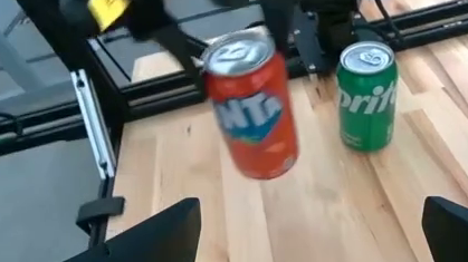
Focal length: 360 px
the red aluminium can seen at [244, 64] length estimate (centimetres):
13.2
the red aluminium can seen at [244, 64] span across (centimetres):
5.9
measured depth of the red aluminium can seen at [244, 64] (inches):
10.3
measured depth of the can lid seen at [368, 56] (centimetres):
37.7
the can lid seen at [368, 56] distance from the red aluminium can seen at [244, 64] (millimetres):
168
